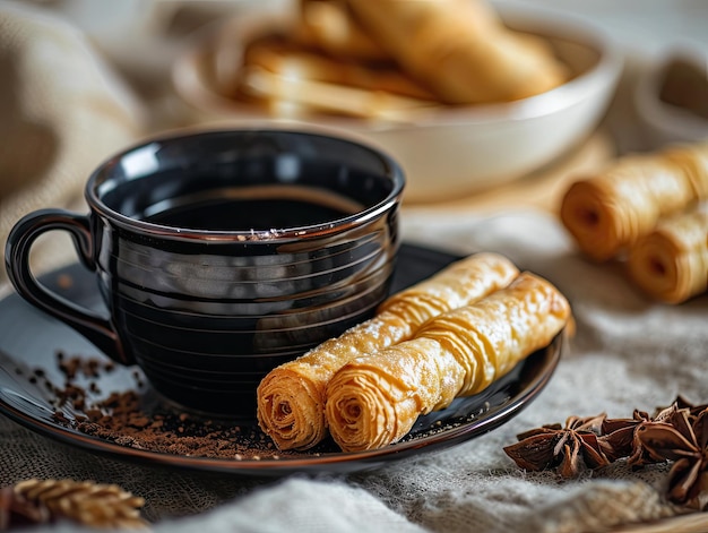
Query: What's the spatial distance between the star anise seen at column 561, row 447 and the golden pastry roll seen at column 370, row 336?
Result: 6.0 centimetres
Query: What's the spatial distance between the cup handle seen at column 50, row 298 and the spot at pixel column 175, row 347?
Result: 4.3 centimetres
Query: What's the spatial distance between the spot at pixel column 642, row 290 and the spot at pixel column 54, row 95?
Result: 24.6 centimetres
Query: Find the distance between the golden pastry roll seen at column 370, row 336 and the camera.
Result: 39.2 centimetres
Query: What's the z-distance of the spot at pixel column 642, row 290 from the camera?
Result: 50.4 centimetres
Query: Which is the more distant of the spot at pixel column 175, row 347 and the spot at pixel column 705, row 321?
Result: the spot at pixel column 705, row 321
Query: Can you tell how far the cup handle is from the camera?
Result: 40.2 centimetres
